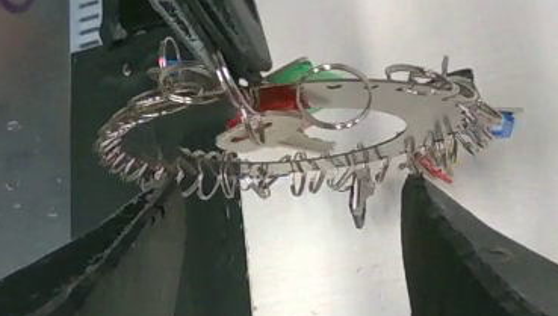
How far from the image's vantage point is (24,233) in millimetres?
473

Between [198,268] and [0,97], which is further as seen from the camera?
[0,97]

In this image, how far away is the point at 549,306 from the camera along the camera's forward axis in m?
0.078

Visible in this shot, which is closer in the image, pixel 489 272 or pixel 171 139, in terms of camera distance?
pixel 489 272

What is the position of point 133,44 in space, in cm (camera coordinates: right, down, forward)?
(-10.6, -8.4, 47.9)

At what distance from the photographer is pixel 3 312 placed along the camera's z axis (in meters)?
0.078

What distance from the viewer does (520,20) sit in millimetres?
394

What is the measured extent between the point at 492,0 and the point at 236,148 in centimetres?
27.2

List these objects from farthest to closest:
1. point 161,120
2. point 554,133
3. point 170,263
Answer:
point 554,133 → point 161,120 → point 170,263

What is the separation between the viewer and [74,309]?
3.12 inches

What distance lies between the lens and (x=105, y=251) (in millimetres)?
100

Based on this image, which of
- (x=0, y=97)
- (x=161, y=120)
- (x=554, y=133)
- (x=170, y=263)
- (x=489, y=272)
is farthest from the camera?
(x=0, y=97)

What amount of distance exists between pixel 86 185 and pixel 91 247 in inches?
14.89

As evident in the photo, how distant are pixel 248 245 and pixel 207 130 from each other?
0.734ft

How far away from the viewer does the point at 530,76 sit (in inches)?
15.18

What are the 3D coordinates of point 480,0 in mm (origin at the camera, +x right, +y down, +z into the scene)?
(128, -100, 405)

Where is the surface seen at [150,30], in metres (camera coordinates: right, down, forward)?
(-0.094, -0.093, 0.477)

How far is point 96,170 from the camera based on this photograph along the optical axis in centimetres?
46.6

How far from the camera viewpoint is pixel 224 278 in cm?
42.1

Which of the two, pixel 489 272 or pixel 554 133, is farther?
pixel 554 133

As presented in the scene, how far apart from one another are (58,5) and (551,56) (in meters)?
0.366

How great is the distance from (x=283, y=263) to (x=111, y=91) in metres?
0.181

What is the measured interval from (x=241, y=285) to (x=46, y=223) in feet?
0.507
